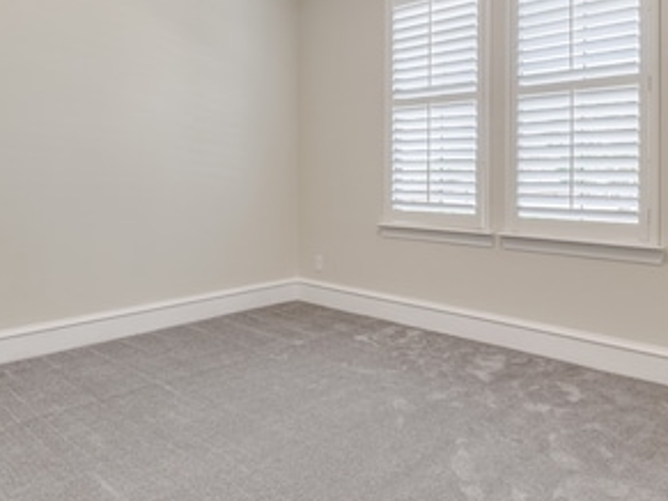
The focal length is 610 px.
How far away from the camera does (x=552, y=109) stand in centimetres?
345

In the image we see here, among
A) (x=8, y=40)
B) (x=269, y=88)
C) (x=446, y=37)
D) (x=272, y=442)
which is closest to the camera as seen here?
(x=272, y=442)

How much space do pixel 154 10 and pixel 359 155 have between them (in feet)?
5.92

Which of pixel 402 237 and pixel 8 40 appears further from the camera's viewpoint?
pixel 402 237

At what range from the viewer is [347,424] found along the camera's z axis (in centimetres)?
279

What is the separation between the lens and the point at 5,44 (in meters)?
3.36

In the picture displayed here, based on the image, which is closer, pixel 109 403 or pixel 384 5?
pixel 109 403

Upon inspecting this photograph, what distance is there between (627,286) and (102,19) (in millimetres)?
3514

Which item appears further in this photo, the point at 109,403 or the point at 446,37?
the point at 446,37

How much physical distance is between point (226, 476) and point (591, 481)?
1.32 meters

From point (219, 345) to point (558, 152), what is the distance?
237cm

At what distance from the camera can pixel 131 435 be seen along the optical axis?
105 inches

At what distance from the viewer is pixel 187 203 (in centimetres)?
435

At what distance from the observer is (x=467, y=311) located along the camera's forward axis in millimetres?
4060

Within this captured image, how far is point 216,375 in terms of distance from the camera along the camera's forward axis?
11.1 ft

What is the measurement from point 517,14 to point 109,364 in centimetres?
316

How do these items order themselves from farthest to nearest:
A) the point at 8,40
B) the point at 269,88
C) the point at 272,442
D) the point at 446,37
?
the point at 269,88 → the point at 446,37 → the point at 8,40 → the point at 272,442

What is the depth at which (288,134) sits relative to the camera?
501 centimetres

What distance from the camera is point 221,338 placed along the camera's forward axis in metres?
4.06

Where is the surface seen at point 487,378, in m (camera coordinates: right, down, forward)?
(0.82, 0.66, 3.34)

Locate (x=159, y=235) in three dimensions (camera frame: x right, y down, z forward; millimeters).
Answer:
(-1203, -128, 4223)

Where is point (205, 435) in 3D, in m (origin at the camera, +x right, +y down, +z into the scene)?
(-0.54, 0.76, 2.68)

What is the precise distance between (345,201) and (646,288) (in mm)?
2274
